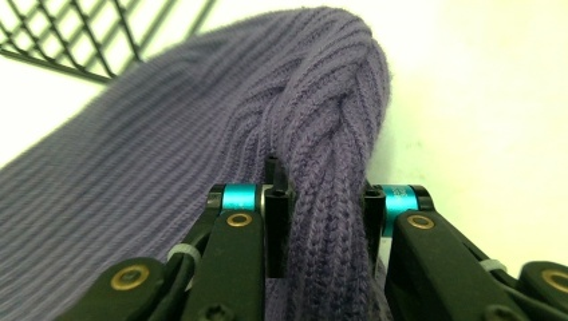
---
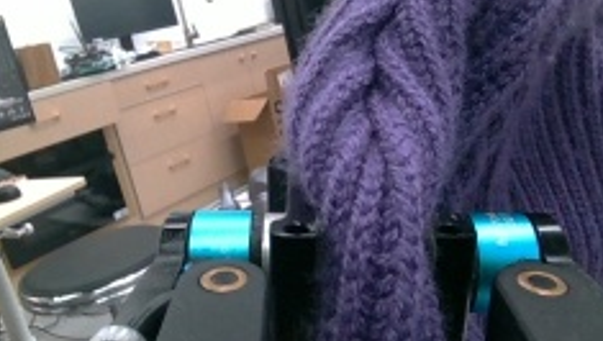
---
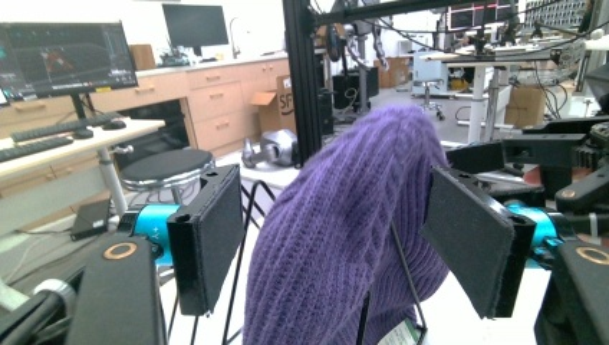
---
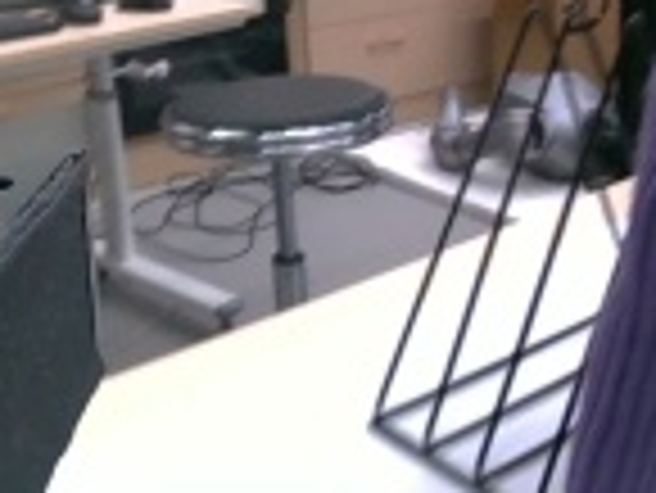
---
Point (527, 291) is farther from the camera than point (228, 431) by 12 centimeters.
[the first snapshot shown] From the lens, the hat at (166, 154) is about 12 centimeters away.
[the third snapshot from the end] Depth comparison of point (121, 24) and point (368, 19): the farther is point (121, 24).
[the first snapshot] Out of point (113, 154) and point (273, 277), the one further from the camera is point (113, 154).
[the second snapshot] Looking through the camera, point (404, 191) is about 8 centimeters away.
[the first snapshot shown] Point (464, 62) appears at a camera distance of 14 centimeters.
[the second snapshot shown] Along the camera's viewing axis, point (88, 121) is 251 centimeters out.
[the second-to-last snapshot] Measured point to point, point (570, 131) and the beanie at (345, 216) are 20 centimeters apart.
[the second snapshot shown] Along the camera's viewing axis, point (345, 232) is 8 centimeters out.
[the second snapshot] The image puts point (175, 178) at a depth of 290 centimeters.
